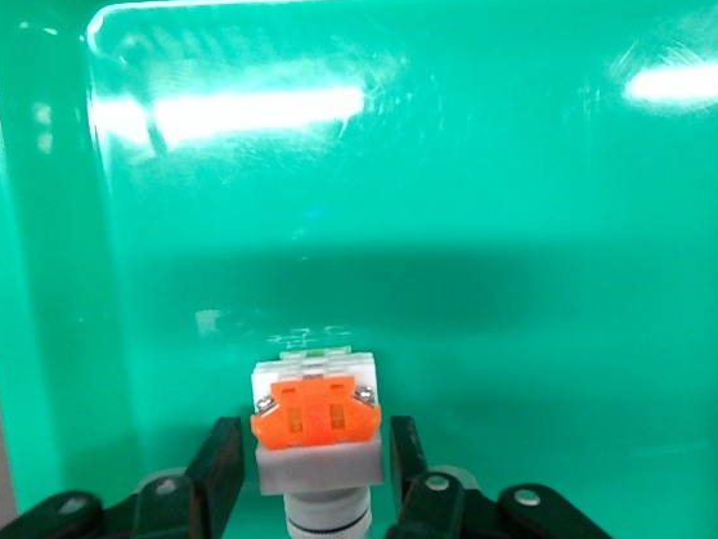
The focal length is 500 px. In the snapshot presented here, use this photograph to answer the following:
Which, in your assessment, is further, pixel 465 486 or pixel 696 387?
pixel 696 387

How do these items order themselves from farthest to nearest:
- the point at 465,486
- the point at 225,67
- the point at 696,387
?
the point at 696,387 → the point at 225,67 → the point at 465,486

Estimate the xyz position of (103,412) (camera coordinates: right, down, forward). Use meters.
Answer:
(-0.081, 0.045, 0.155)

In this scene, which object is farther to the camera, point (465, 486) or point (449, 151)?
point (449, 151)

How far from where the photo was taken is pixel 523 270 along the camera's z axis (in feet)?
0.548

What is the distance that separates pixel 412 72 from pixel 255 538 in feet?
0.552

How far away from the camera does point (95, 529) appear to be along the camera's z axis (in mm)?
105

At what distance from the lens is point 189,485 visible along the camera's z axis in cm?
11.6

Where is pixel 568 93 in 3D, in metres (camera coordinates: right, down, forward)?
(0.066, -0.056, 0.159)

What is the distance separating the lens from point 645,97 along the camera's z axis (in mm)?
161

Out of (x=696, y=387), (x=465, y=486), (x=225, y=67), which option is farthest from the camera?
(x=696, y=387)

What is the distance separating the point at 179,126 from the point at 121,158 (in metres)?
0.021

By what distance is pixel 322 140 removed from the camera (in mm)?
157

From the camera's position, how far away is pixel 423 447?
175 millimetres

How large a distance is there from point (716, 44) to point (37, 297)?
0.217m

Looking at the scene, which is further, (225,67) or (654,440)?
(654,440)

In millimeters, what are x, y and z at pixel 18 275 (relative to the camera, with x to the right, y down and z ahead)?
(-91, 2, 131)

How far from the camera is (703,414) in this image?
0.178m

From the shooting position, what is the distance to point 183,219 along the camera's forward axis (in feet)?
0.519

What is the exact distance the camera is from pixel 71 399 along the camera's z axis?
0.144 m

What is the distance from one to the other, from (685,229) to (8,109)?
0.206m

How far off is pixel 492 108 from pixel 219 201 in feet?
0.299

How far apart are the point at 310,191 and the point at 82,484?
113mm
